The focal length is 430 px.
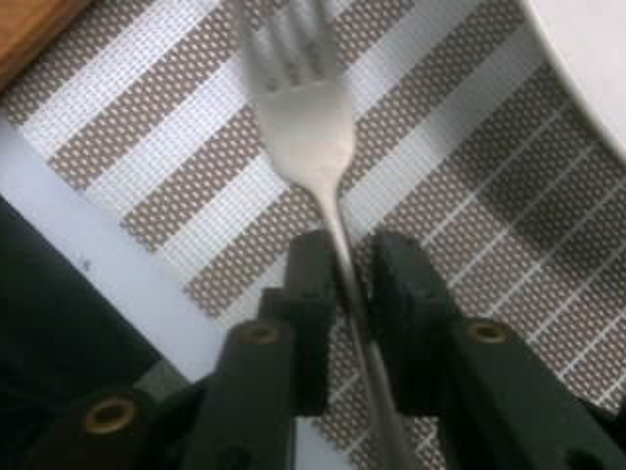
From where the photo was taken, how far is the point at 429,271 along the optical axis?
0.079m

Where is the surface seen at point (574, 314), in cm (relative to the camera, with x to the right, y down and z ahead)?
(7.2, 2.2, 11.7)

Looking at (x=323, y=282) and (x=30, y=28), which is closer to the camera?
(x=323, y=282)

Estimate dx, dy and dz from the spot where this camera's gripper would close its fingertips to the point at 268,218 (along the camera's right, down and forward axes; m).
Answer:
(-0.020, -0.011, 0.000)

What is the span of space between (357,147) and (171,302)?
64mm

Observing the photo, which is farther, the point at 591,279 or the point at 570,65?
the point at 591,279

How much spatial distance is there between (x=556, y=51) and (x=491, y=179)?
44 mm

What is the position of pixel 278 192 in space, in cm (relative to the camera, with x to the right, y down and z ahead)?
(-0.9, -1.1, 11.2)

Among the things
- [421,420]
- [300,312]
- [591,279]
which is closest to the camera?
[300,312]

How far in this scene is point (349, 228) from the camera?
10.8 cm

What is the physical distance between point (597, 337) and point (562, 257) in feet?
0.081

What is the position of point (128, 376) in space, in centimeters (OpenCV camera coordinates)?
(-5.0, 3.8, 11.5)

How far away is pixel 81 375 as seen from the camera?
0.114 meters

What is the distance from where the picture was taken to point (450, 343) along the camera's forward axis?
67mm

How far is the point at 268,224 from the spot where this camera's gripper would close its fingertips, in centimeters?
2.2

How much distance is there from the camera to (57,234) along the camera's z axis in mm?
111

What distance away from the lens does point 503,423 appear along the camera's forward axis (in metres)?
0.051

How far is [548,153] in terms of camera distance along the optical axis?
11.4 centimetres

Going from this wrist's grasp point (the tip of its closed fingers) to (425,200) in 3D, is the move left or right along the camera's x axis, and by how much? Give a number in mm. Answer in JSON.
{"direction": "right", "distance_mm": 21}

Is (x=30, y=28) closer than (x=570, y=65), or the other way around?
(x=570, y=65)

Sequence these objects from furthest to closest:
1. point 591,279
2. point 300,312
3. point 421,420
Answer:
point 591,279, point 421,420, point 300,312

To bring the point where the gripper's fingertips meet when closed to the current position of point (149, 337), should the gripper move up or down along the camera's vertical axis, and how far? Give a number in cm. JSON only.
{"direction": "down", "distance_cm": 2.1}

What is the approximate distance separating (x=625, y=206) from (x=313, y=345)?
0.327 feet

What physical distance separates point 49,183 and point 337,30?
0.085m

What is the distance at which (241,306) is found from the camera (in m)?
0.113

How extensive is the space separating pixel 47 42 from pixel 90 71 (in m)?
0.011

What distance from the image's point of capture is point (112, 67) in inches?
4.27
